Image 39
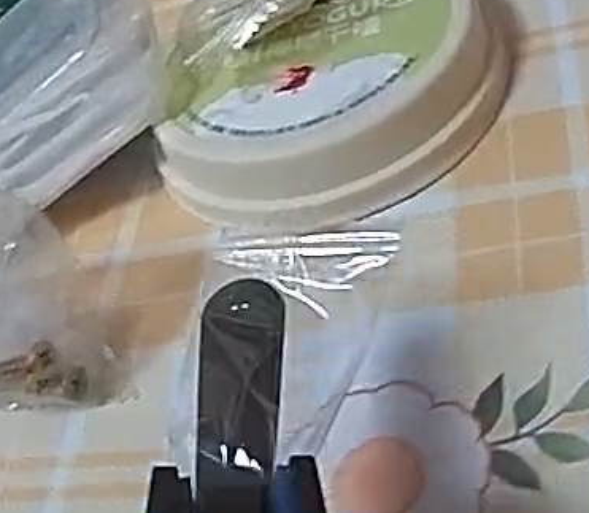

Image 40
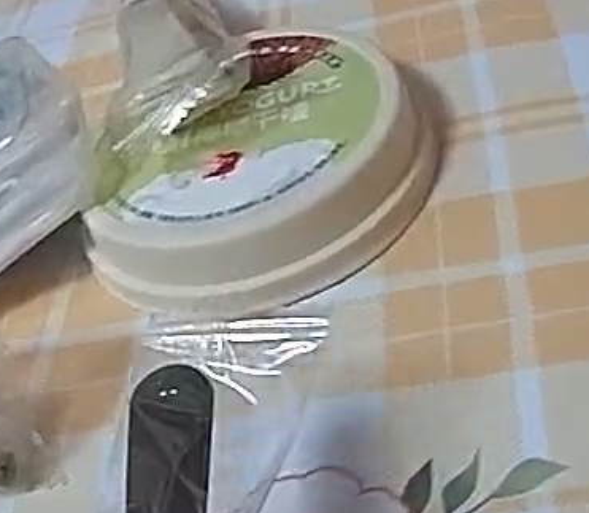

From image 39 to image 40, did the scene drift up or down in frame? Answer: down
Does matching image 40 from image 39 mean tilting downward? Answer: no
